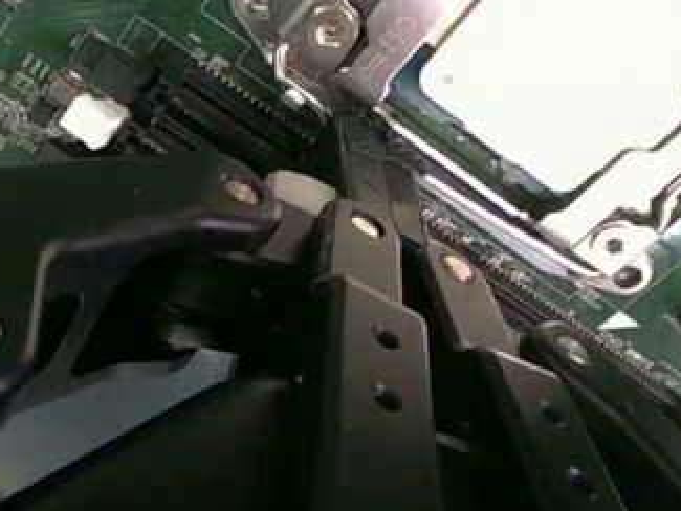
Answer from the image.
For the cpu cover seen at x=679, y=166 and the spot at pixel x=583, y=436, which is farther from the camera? The cpu cover seen at x=679, y=166
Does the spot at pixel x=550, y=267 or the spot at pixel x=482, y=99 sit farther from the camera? The spot at pixel x=550, y=267
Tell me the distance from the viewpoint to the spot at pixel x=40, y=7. 143 millimetres
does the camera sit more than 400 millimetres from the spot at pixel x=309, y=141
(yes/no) No
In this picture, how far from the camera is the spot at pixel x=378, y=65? 141 millimetres
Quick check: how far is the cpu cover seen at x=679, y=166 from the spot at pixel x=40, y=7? 119 millimetres
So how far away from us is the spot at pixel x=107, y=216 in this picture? 93 millimetres
